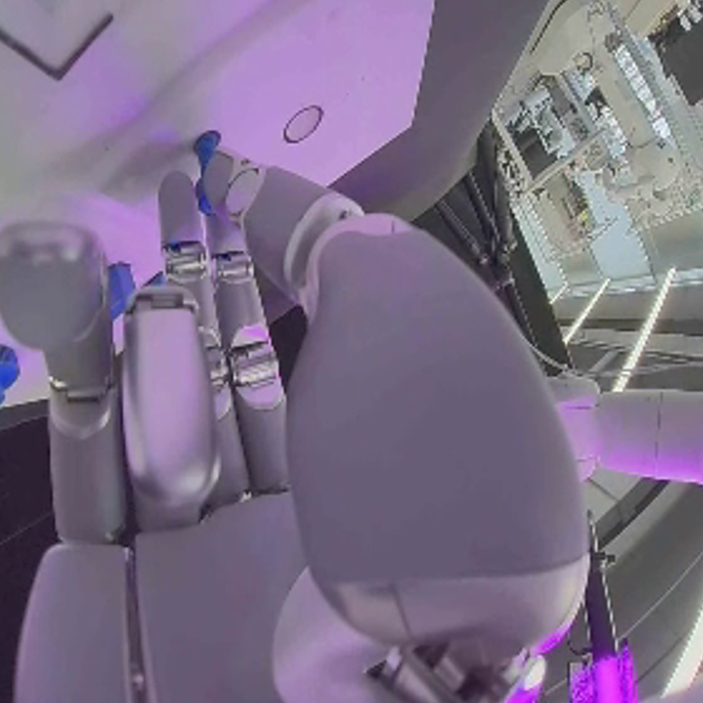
**Question:** How big is the depth gap between the spot at (473, 232) and the small blue peg at (202, 154)?
**Answer:** approx. 0.568 m

**Question:** Where along the depth axis is the spot at (362, 38), counting from the camera?
**Answer:** approx. 0.124 m

**Question:** how far is it the small blue peg at (202, 154) to the spot at (347, 161)
**Answer:** approx. 0.142 m

**Question:** i need the depth for the spot at (342, 116)
**Answer:** approx. 0.172 m

